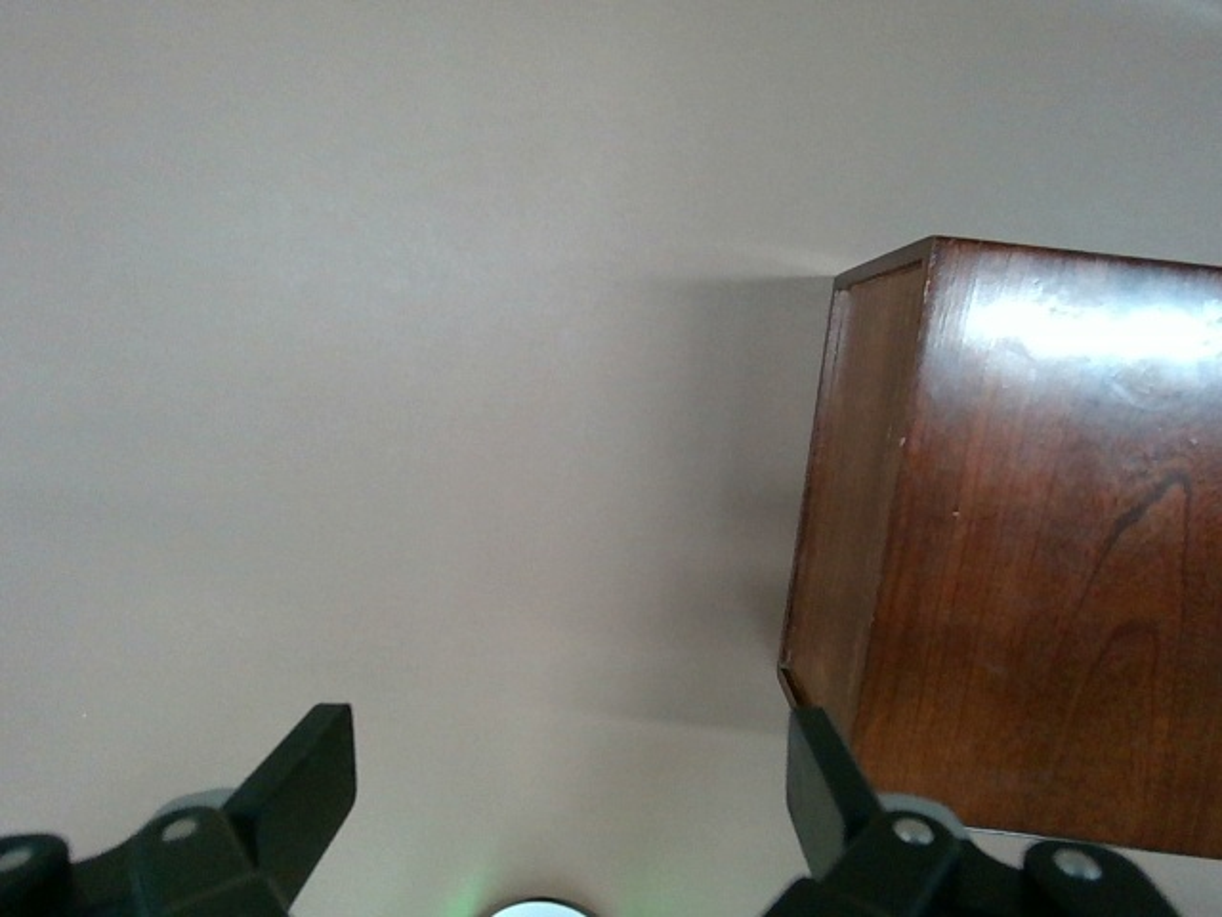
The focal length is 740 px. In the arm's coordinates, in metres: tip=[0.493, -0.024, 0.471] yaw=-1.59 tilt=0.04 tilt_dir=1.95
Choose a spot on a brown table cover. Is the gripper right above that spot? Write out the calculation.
Brown table cover: at (1041, 554)
Going straight down, the gripper lands at: (626, 481)
Error right in the image ≈ 0.243 m
Error up in the image ≈ -0.018 m
Image right, in the arm's axes = (cos(yaw), sin(yaw)) = (cos(-1.59), sin(-1.59)) = (-0.019, -1.000)
Image up, in the arm's axes = (-sin(yaw), cos(yaw)) = (1.000, -0.019)
Move = error right × image right + error up × image up = 0.243 × (-0.019, -1.000) + (-0.018) × (1.000, -0.019) = (-0.023, -0.243) m
Goal = tip + move = (0.493, -0.024) + (-0.023, -0.243) = (0.470, -0.267) m
Distance to move = √((-0.023)² + (-0.243)²) = 0.244 m
Lined up (within 0.02 m)? 0.244 ≥ 0.02, so no
